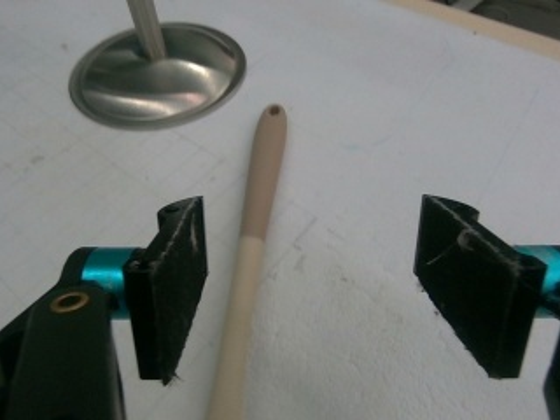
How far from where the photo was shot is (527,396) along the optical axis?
0.575 ft

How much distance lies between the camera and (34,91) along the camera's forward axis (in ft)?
1.01

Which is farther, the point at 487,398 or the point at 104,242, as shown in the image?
the point at 104,242

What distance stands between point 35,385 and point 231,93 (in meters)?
0.28

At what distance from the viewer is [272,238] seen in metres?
0.22

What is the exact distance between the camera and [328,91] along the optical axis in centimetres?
30.2

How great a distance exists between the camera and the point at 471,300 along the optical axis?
0.08 m

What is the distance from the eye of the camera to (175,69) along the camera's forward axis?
0.31m

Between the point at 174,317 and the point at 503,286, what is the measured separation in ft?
0.21

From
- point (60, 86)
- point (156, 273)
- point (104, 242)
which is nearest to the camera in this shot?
point (156, 273)

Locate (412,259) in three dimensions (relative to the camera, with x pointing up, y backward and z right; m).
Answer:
(-0.028, -0.216, 0.075)

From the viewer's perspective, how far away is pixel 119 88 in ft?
0.97

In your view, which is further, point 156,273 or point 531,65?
point 531,65

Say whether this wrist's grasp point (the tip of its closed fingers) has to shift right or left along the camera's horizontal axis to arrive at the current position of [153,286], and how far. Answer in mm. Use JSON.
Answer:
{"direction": "left", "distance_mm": 30}

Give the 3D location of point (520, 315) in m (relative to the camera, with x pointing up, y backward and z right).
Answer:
(-0.020, -0.071, 0.045)

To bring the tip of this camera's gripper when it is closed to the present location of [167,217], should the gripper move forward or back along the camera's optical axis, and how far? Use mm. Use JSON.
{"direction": "back", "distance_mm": 25}

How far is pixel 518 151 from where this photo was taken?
26.3cm

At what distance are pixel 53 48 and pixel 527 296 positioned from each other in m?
0.41

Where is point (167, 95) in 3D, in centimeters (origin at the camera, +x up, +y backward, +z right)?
(8.8, -29.0, -8.7)

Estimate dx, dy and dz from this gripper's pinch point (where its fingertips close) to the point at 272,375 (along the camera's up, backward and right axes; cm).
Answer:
(-7.3, -6.9, -1.0)

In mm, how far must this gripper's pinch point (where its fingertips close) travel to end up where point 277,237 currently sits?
113

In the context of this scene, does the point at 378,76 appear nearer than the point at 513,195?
No

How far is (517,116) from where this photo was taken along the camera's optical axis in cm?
28.4

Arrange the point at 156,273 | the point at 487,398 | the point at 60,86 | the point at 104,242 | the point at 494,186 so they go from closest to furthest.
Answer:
the point at 156,273 → the point at 487,398 → the point at 104,242 → the point at 494,186 → the point at 60,86

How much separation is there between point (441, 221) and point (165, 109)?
0.24 m

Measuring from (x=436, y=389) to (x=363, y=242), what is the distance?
8.3 cm

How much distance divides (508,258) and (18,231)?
256 millimetres
